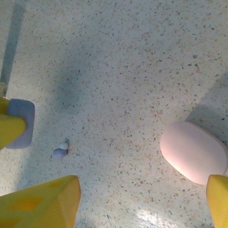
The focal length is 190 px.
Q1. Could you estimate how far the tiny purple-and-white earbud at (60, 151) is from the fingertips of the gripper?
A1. Approx. 20.8 cm.

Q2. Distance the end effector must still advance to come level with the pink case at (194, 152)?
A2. Approx. 5.3 cm.

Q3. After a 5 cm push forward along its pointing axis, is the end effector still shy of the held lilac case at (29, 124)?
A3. Yes.

